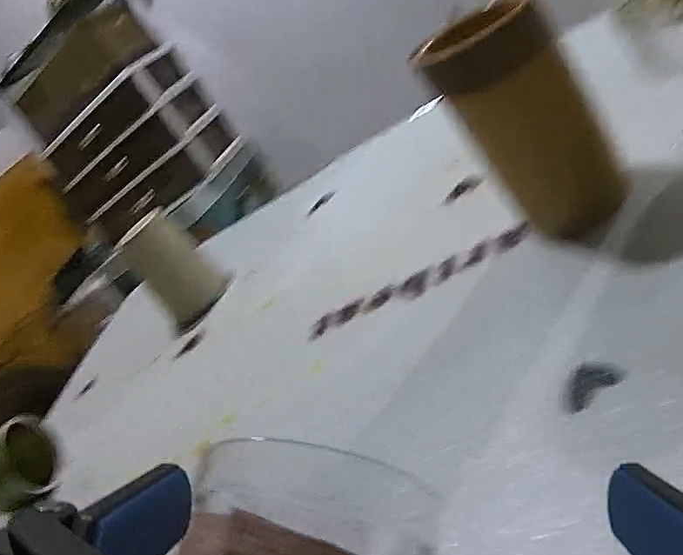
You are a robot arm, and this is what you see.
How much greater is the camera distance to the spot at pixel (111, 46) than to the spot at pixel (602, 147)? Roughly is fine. 0.86 metres.
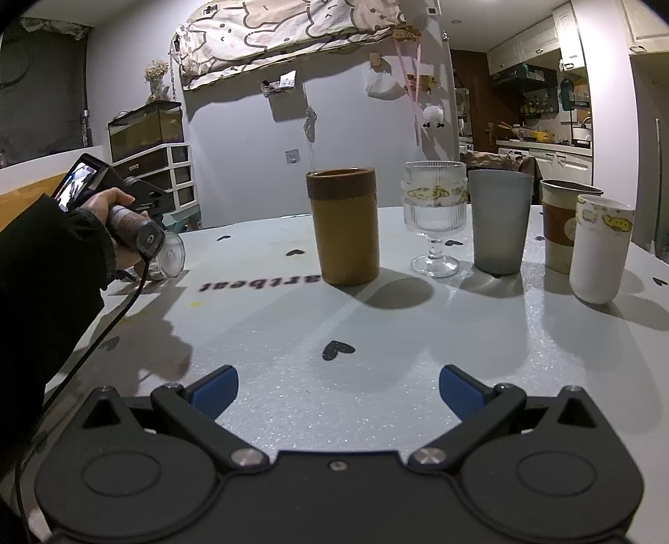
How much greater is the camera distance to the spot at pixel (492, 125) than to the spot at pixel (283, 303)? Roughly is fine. 2.32 metres.
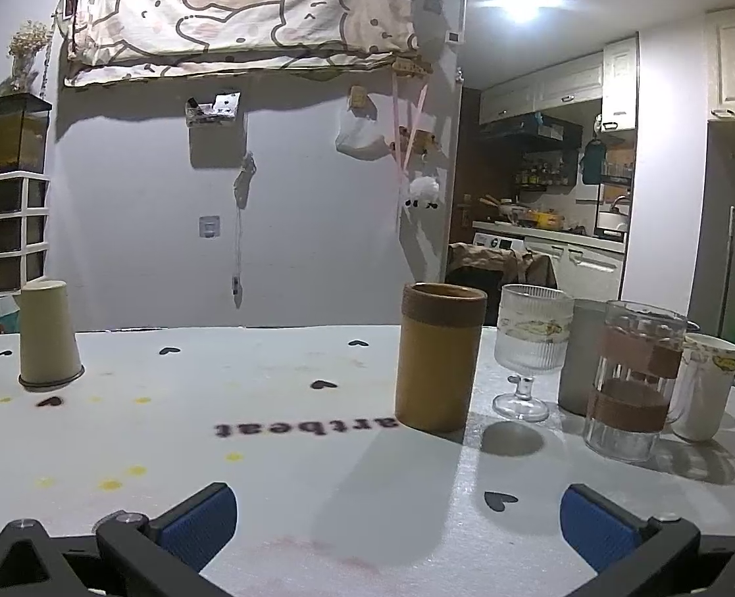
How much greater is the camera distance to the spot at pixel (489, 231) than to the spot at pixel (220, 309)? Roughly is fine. 1.92 metres.
